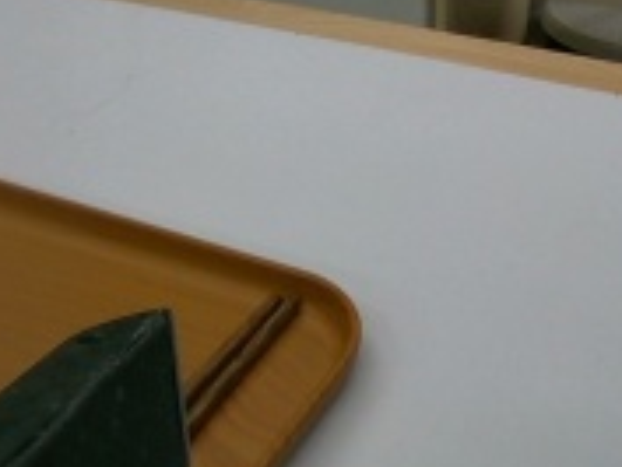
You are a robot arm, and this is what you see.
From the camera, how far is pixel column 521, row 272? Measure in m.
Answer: 0.273 m.
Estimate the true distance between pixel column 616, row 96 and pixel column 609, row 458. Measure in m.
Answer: 0.248 m.
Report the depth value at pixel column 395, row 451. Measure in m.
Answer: 0.212 m.
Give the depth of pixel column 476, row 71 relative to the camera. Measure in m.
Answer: 0.426 m.
